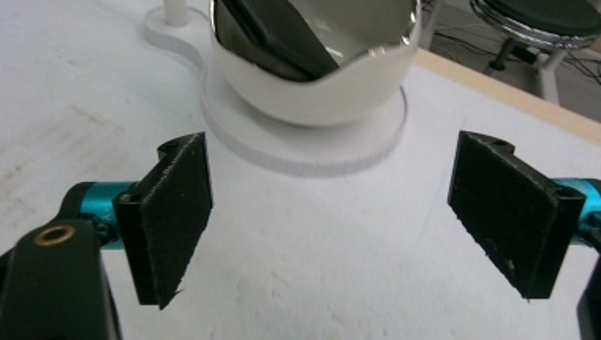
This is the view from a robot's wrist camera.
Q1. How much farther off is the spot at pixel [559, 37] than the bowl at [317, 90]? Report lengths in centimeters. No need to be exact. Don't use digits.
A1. Sixty-one centimetres.

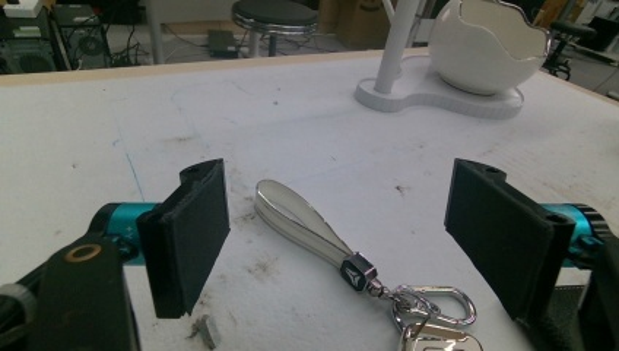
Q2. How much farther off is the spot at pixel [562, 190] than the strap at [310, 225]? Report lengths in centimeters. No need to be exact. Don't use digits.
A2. Nine centimetres.

